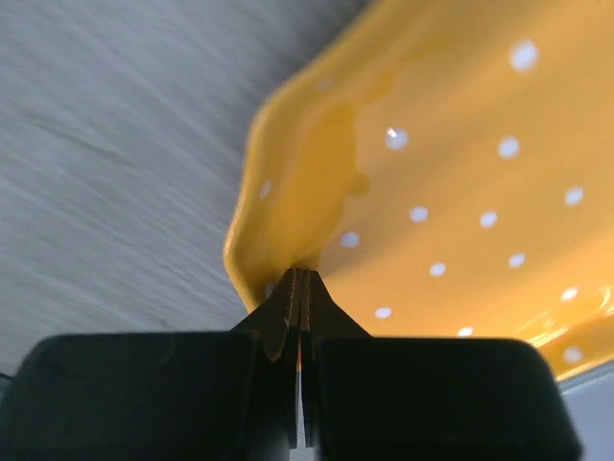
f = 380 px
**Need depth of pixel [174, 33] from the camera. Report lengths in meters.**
0.106 metres

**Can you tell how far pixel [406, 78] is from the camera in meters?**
0.115 metres

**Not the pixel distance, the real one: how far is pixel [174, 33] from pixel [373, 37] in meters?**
0.057 metres

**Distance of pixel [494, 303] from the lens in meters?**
0.184 metres

